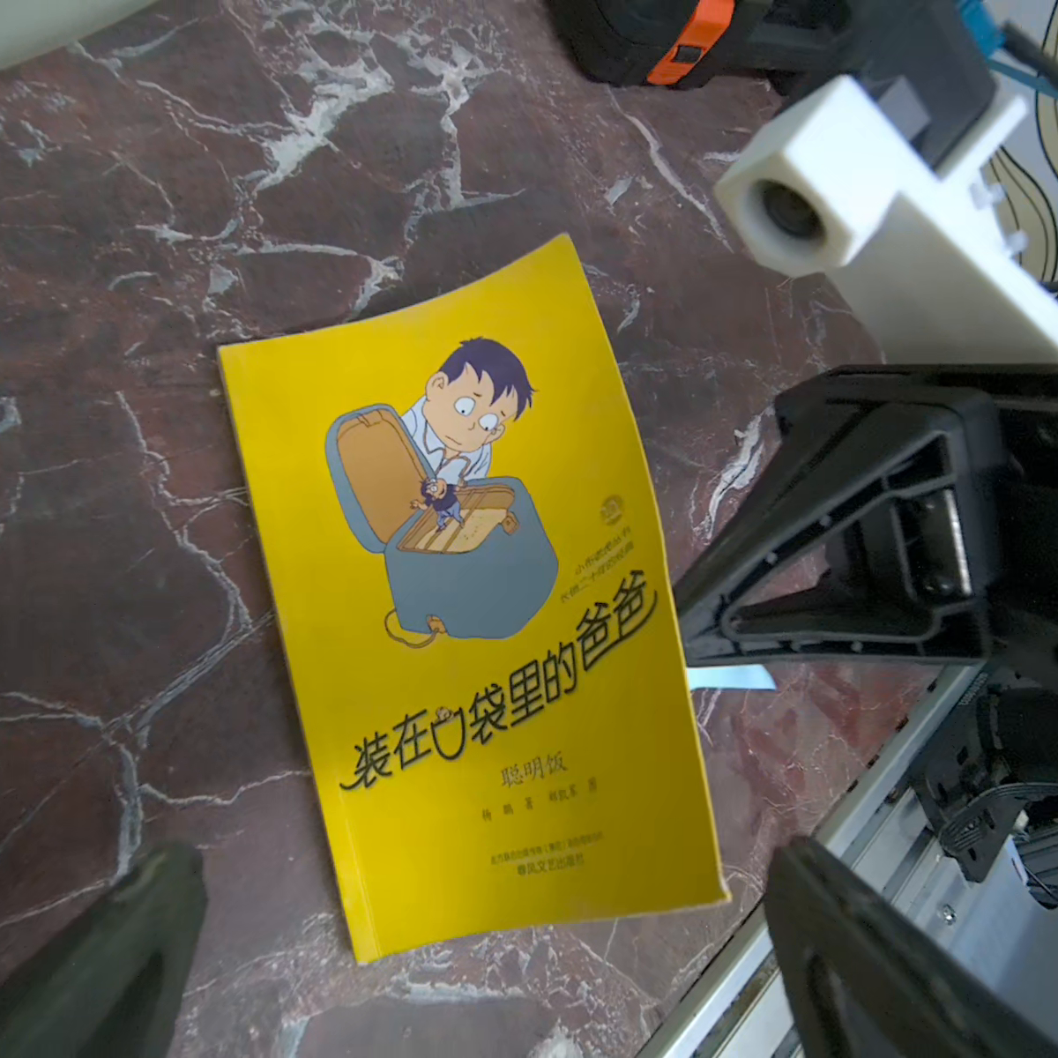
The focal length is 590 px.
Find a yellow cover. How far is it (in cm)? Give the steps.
Location: (477, 607)
Endpoints: (410, 308), (548, 922)
Apparent span = sqrt((548 - 410)^2 + (922 - 308)^2) = 629 px
Real span ≈ 20.7 cm
Depth = focal length * real span / apparent span = 590 * 20.7 / 629 = 19.4 cm
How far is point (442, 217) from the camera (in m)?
0.308
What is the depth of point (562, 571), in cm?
18.3
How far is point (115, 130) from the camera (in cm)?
24.0
